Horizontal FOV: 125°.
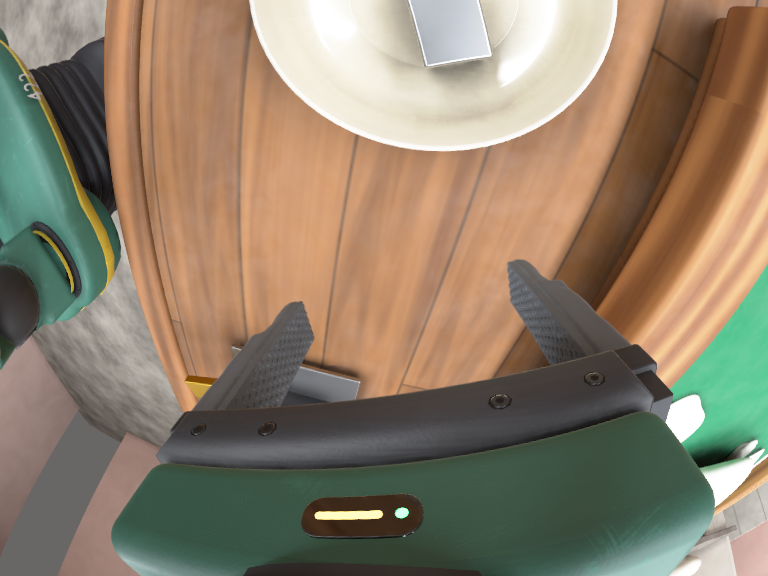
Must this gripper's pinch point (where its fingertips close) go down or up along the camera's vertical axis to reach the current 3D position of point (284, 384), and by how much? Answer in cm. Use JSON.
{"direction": "down", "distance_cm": 3.5}

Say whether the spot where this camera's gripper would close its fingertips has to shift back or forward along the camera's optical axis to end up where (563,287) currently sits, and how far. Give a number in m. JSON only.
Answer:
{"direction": "back", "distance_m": 0.057}

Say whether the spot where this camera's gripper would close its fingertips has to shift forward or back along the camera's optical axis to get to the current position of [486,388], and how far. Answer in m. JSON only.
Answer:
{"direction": "back", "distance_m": 0.116}

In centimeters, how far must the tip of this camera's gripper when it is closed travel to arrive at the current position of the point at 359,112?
15.6

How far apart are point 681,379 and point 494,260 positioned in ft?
1.125

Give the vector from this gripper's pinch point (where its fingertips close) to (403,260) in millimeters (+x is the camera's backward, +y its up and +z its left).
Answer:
(-190, 37, -9)

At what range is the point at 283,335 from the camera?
0.156 meters

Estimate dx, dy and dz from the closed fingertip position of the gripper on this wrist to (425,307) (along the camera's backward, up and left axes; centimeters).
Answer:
(-22.4, -1.5, -3.7)

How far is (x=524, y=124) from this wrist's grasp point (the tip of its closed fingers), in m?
0.157

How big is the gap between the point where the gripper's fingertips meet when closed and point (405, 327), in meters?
0.251

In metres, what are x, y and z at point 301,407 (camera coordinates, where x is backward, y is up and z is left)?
(-0.077, -0.028, 0.019)

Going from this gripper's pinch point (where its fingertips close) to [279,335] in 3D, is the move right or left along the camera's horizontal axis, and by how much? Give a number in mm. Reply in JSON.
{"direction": "left", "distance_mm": 59}

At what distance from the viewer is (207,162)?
1.083 feet

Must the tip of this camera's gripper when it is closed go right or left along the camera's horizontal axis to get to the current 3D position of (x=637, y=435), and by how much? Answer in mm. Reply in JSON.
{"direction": "right", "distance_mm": 30}

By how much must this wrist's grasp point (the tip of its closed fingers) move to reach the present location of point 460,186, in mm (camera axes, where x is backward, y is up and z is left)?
(-132, 103, -60)

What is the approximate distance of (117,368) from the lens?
7.824 feet

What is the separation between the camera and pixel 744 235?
171 mm

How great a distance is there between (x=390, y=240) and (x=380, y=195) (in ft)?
0.167

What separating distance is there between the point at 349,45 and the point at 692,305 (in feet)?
1.187

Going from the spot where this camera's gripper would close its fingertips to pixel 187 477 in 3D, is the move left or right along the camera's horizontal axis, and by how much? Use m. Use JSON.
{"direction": "left", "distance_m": 0.053}
